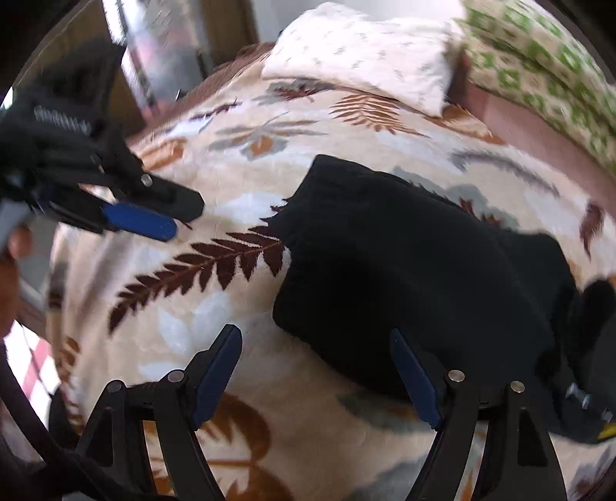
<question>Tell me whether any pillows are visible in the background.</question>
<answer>Yes, there are.</answer>
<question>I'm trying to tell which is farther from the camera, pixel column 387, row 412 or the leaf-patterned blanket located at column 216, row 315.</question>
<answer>the leaf-patterned blanket located at column 216, row 315</answer>
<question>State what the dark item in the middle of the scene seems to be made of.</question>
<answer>It seems to be made of soft fabric.</answer>
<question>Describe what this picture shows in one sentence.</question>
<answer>A piece of black cloth lies on a bed with a leaf-patterned cover, with black and blue gripper fingers in the foreground and pillows behind.</answer>
